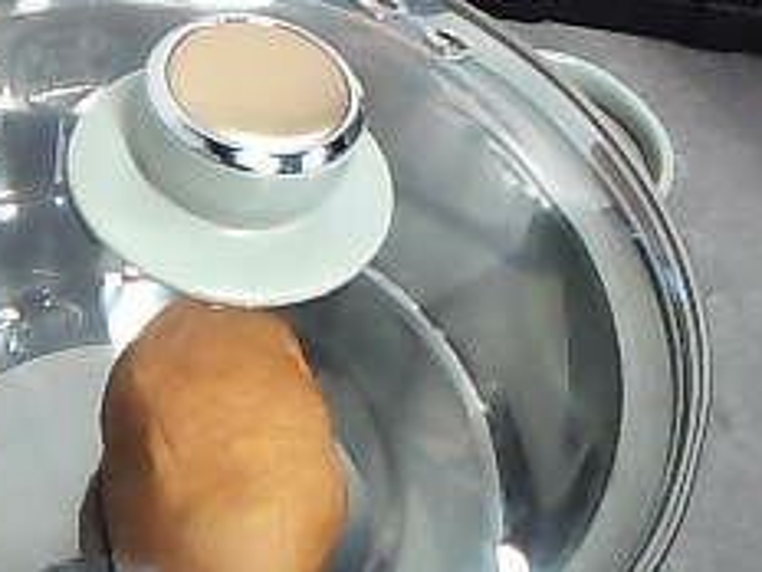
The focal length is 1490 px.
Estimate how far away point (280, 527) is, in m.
0.350
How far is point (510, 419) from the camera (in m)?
0.445
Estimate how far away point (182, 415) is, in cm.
35.7
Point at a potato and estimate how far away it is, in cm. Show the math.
Location: (218, 471)
Opposite edges: (100, 481), (343, 481)
Size in pixels = 343 - 100 = 243 px
Actual size ≈ 6.2 cm
Depth = focal length * actual size / size in pixels = 1490 * 6.2 / 243 = 38.0 cm
